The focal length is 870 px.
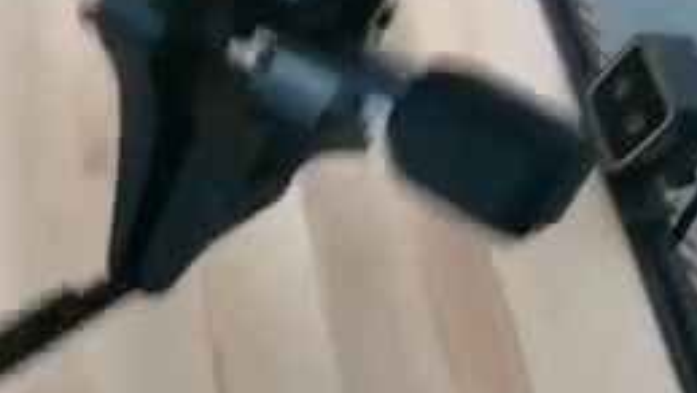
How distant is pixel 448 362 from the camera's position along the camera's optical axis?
34.6 cm

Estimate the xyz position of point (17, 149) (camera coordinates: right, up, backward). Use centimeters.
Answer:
(-13.5, 1.9, -34.5)

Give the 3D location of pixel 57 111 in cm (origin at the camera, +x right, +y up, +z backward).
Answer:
(-12.2, 3.6, -35.9)

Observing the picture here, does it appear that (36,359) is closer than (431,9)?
Yes

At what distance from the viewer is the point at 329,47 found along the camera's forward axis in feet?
0.677

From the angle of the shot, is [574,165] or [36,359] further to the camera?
[36,359]

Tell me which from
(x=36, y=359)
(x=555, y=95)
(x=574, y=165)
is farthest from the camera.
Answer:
(x=555, y=95)

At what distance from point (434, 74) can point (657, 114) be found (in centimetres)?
20.9

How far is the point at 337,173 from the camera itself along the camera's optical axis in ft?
1.248

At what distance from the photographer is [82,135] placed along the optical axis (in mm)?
356

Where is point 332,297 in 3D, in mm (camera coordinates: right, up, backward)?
(-7, -41, -348)

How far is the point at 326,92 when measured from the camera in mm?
205

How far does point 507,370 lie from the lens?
13.84 inches

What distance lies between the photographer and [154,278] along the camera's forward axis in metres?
0.252

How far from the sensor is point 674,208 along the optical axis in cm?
39.6

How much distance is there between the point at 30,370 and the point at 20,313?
23 millimetres

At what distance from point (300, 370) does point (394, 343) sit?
40 mm

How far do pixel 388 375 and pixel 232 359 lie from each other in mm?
61

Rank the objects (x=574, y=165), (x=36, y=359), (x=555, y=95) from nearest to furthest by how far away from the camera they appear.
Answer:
(x=574, y=165) < (x=36, y=359) < (x=555, y=95)

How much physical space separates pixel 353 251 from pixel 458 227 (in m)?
0.050

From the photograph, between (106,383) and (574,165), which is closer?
(574,165)

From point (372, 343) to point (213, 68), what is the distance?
0.551 feet

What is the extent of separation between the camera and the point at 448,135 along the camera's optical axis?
0.638ft
